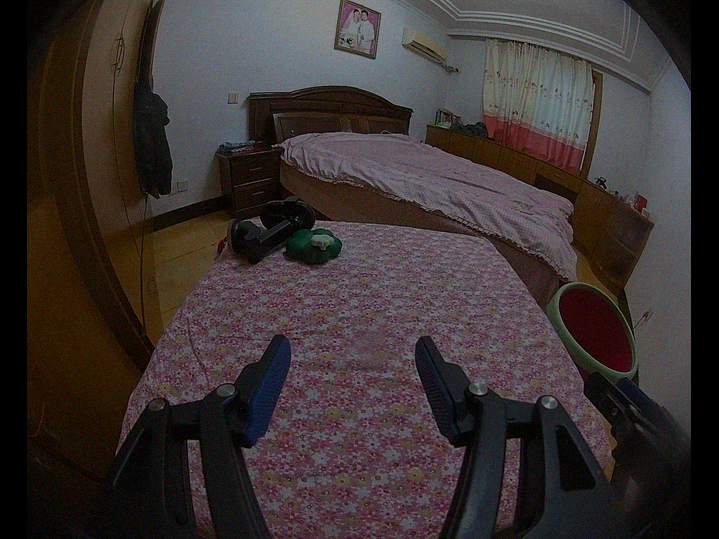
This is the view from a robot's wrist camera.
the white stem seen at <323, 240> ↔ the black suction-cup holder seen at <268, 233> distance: 0.097 m
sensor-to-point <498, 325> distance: 0.321 m
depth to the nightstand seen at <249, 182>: 1.661 m
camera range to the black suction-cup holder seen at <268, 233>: 0.406 m
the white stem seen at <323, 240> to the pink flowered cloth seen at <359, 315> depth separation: 0.079 m
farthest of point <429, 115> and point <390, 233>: point <429, 115>
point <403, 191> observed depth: 1.129 m
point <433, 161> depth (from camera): 1.846 m
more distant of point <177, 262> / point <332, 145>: point <332, 145>
